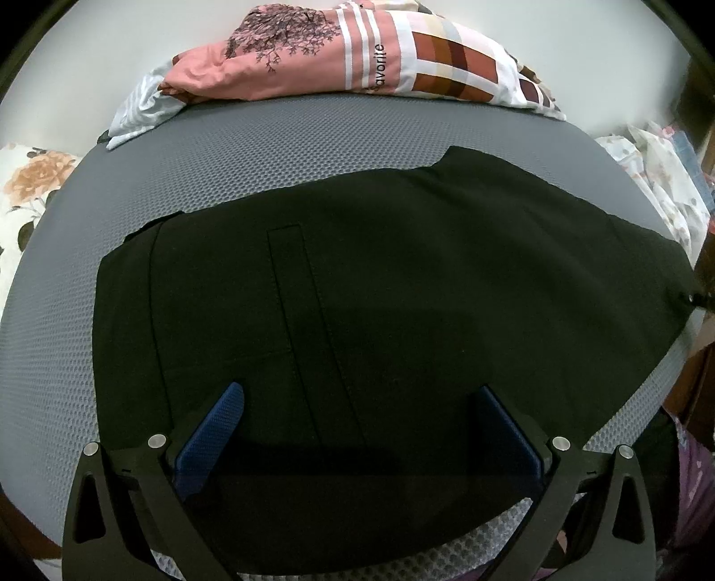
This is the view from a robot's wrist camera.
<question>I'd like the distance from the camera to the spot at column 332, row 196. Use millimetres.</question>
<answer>The camera is 142 millimetres from the spot at column 332, row 196.</answer>
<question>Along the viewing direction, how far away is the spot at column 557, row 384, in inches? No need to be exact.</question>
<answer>It's 5 inches away.</answer>
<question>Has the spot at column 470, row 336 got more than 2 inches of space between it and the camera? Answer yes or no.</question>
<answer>Yes.</answer>
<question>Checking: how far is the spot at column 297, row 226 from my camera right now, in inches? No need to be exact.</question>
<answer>Roughly 5 inches from the viewpoint.</answer>
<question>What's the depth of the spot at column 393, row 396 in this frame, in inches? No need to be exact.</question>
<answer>Its depth is about 4 inches.</answer>
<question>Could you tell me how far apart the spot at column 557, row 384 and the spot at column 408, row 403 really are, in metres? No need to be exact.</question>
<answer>My estimate is 0.09 metres.</answer>
